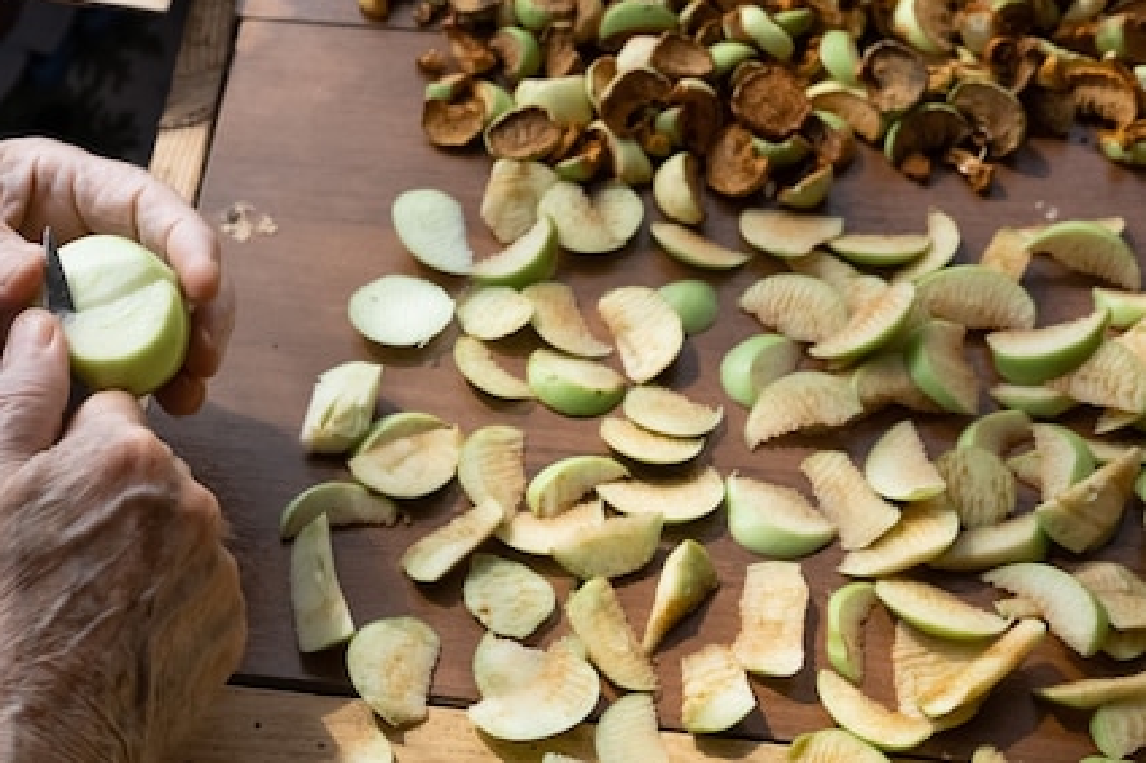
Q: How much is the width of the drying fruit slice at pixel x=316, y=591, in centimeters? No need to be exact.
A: 2 cm.
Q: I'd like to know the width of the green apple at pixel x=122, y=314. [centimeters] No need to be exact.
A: 6 cm.
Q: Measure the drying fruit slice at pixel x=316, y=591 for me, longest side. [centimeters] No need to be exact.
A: 5 cm.
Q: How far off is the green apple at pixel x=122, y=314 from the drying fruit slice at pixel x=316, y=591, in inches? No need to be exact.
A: 5 in.
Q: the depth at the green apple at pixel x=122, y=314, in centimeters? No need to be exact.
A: 107 cm.
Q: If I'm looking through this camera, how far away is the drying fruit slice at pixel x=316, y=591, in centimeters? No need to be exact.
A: 109 cm.
